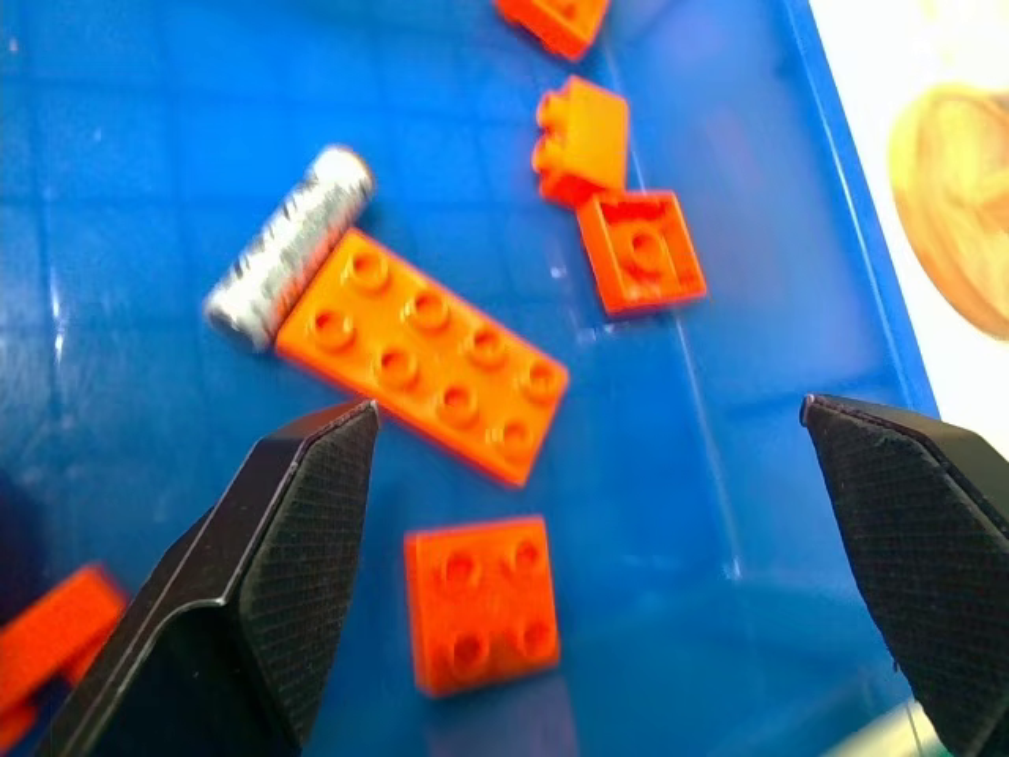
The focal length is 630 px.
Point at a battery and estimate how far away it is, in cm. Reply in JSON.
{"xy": [287, 246], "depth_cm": 12.7}
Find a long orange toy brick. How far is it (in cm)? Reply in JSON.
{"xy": [423, 355], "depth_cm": 13.7}
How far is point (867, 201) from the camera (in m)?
0.145
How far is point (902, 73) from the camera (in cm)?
32.2
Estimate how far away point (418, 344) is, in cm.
13.7
